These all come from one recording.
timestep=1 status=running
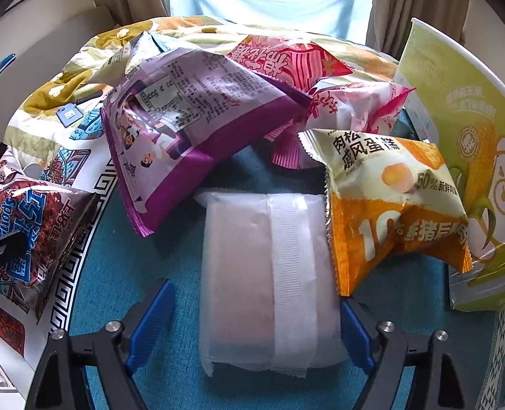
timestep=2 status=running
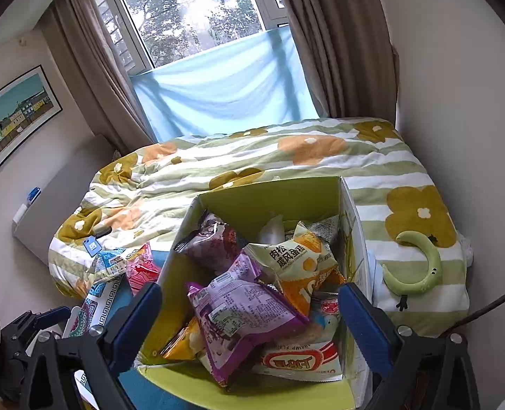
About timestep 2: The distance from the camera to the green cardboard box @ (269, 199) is 33 centimeters.
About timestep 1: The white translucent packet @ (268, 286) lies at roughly 8 centimeters from the camera.
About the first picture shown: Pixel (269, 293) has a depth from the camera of 8 centimeters.
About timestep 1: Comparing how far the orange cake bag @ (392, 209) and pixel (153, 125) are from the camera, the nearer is the orange cake bag @ (392, 209).
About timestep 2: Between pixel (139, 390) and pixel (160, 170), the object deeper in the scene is pixel (160, 170).
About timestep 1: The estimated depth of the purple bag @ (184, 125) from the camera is 10 centimeters.
